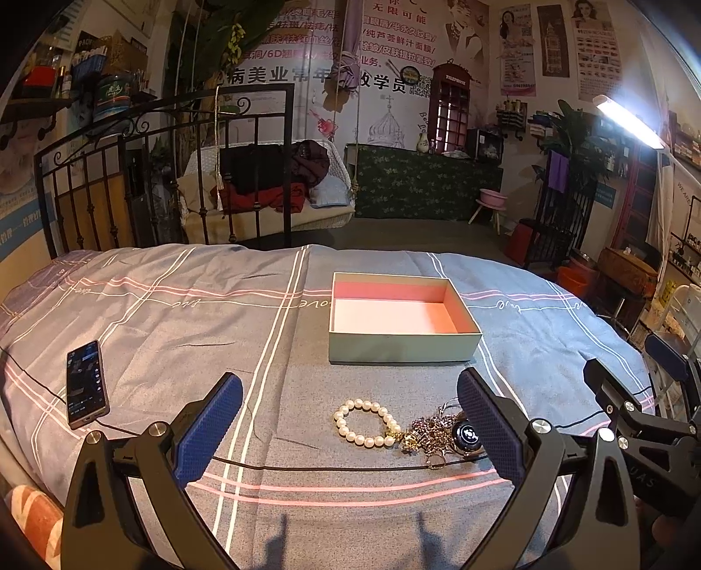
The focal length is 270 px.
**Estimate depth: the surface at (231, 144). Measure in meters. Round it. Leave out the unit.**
1.67

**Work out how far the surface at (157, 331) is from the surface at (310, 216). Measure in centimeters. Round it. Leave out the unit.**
131

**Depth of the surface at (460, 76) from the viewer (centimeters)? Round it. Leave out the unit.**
225

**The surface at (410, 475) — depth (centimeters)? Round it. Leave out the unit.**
20

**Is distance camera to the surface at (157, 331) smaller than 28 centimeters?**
Nope

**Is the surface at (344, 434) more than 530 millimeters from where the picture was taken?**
Nope

